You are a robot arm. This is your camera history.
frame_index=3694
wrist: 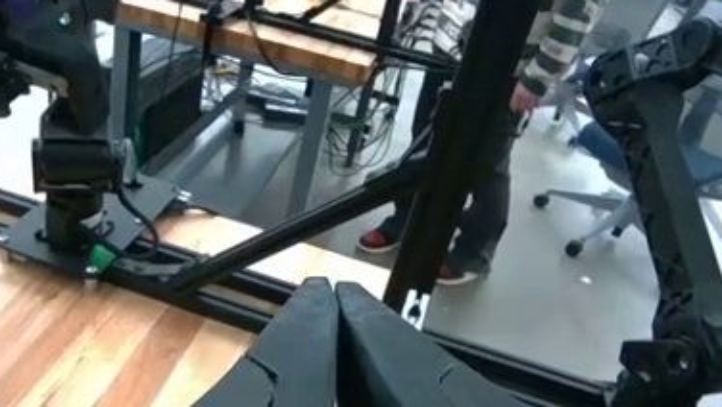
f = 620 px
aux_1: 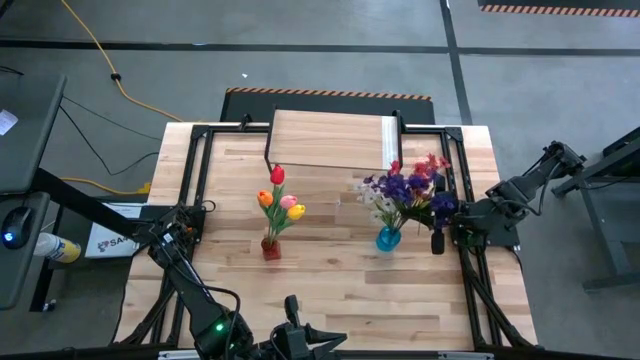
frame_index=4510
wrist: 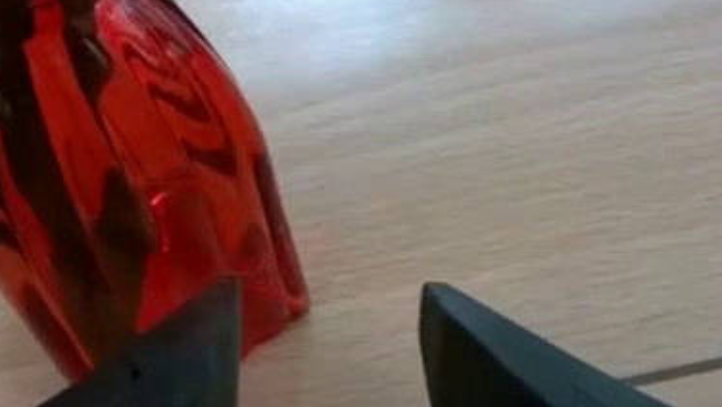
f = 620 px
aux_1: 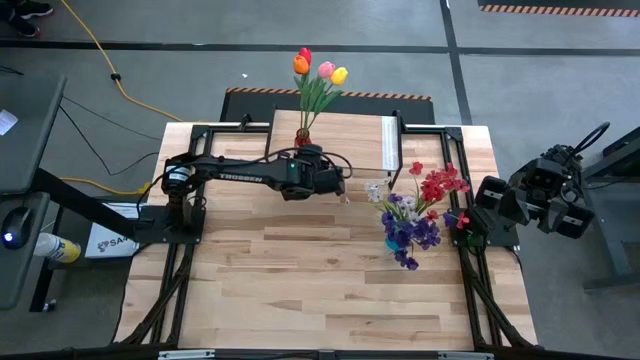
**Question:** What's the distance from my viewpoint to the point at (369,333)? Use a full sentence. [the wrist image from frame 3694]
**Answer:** The range from the camera to the point at (369,333) is 8 centimetres.

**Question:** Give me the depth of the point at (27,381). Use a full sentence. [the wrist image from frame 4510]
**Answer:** From where the picture was taken, the point at (27,381) is about 13 centimetres away.

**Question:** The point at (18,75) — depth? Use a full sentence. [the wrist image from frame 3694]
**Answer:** From where the picture was taken, the point at (18,75) is about 36 centimetres away.

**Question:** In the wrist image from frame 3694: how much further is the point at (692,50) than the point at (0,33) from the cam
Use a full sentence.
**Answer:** The point at (692,50) sits deeper in the scene than the point at (0,33), by 24 centimetres.

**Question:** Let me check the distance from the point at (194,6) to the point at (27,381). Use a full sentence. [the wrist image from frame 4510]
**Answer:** A straight line from the point at (194,6) to the point at (27,381) would be 13 centimetres long.

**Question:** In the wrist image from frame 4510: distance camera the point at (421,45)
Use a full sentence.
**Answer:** From the look of it, the point at (421,45) is 19 centimetres from the camera.

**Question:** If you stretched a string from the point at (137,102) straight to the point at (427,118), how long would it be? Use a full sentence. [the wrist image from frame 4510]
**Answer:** Taking depth into account, the point at (137,102) and the point at (427,118) are 10 centimetres apart.

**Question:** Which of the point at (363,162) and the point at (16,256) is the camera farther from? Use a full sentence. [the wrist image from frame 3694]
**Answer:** Out of the point at (363,162) and the point at (16,256), the one further from the camera is the point at (363,162).

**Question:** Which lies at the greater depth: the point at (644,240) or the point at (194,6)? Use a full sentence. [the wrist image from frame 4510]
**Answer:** Between the point at (644,240) and the point at (194,6), the object deeper in the scene is the point at (194,6).

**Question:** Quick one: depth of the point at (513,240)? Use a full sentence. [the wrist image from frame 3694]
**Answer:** The photo places the point at (513,240) at a depth of 276 centimetres.

